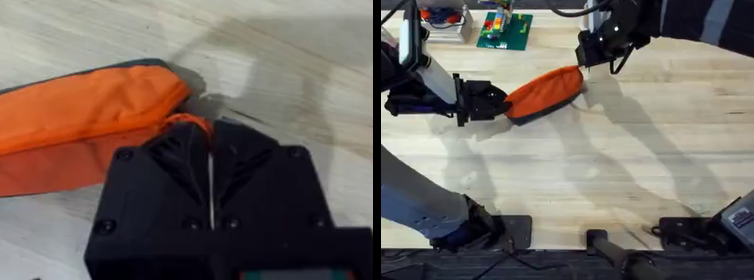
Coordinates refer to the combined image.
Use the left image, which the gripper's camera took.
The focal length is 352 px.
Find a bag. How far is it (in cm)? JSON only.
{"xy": [42, 127], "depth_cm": 21.9}
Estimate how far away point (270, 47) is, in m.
0.282
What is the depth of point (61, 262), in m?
0.314
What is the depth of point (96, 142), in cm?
21.8
